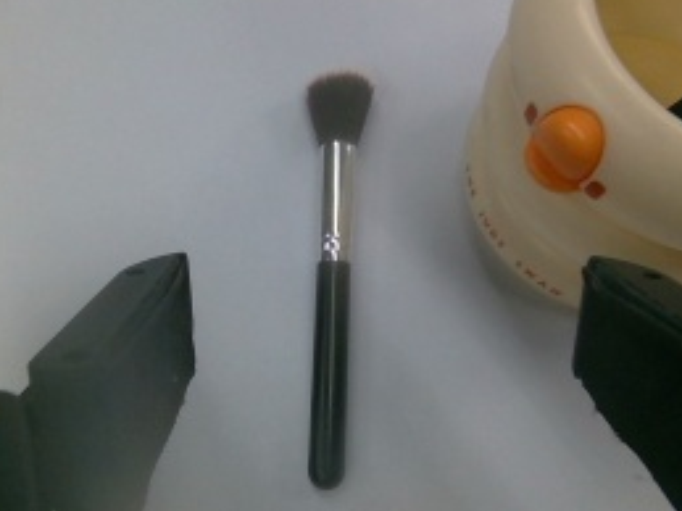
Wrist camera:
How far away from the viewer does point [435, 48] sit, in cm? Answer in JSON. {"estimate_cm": 23}
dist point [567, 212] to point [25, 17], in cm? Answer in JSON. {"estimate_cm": 24}
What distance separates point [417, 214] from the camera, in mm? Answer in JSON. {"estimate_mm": 214}
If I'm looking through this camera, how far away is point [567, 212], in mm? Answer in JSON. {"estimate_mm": 149}
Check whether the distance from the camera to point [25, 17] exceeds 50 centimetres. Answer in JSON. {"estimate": false}
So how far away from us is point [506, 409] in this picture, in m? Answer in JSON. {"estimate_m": 0.19}
